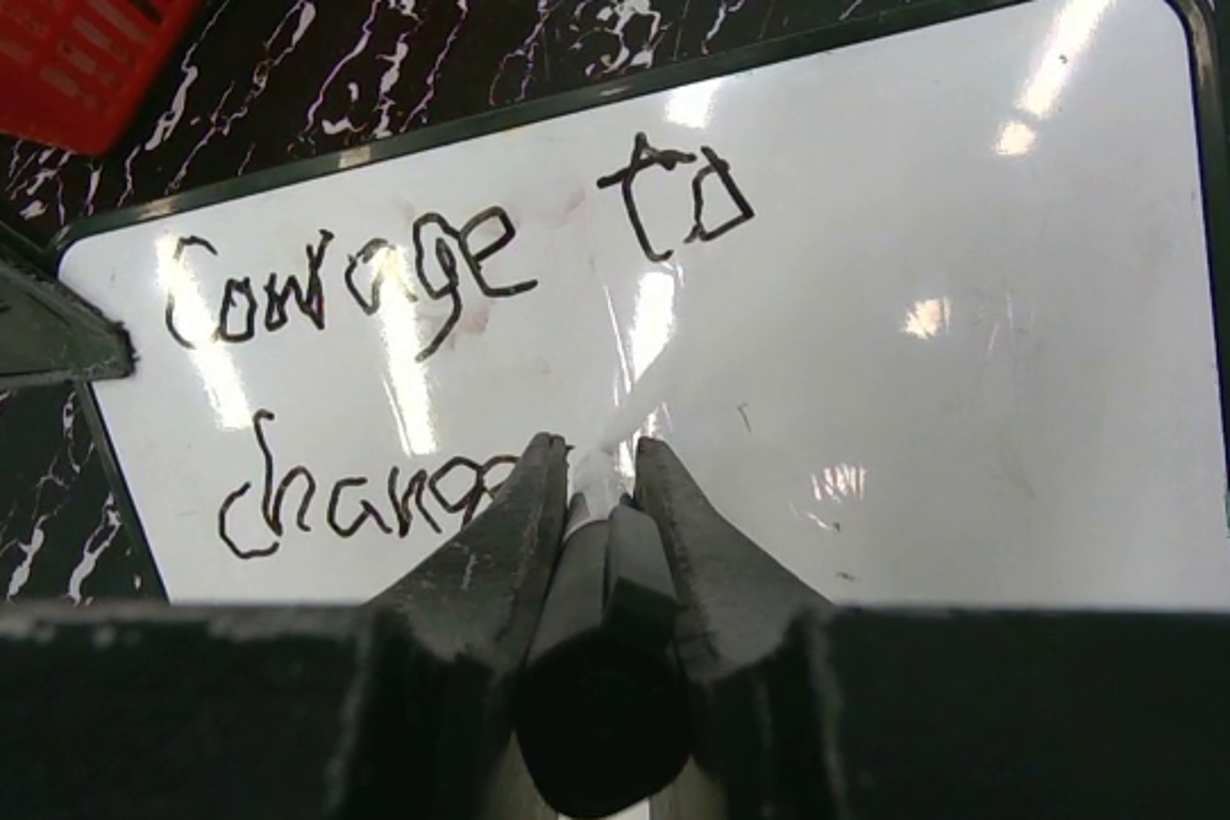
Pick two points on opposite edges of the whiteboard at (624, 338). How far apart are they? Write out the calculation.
Physical size ≈ 27.9 cm
Edge pixels: (120, 379), (1208, 291)
Size in pixels = √((1208 − 120)² + (379 − 291)²) = 1092 px
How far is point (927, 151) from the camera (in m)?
0.193
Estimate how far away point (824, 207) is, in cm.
20.1
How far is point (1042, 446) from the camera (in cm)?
20.3
